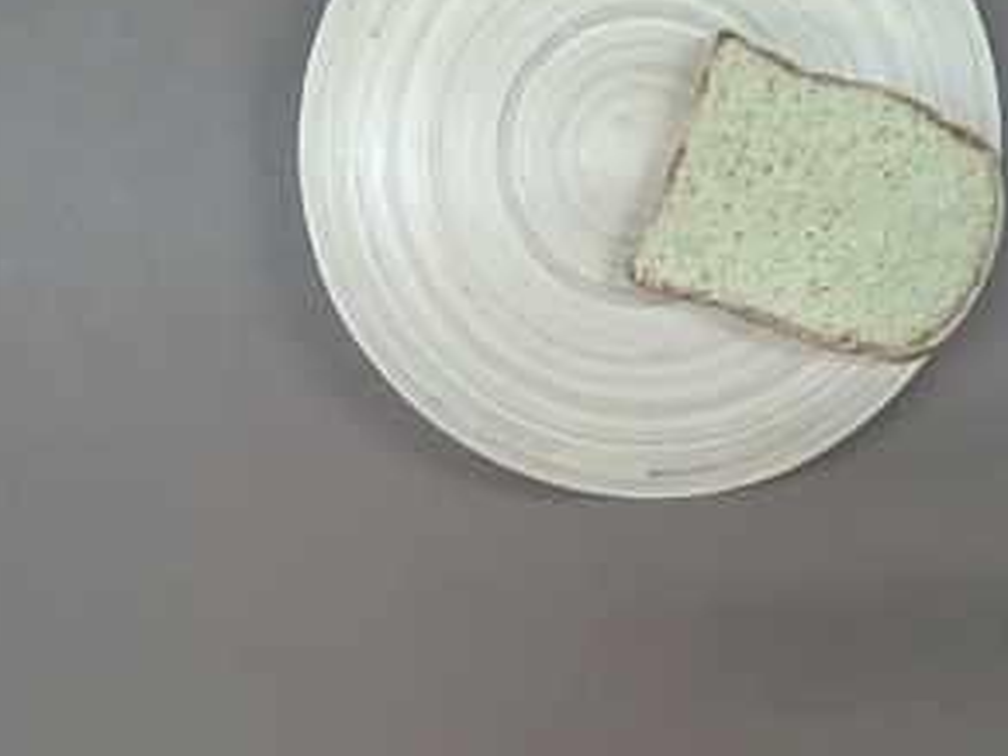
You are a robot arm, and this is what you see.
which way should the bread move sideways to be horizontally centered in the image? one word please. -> left
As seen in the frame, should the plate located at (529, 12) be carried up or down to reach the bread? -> down
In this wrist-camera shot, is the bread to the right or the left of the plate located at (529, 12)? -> right
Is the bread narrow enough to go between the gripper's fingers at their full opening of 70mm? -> no
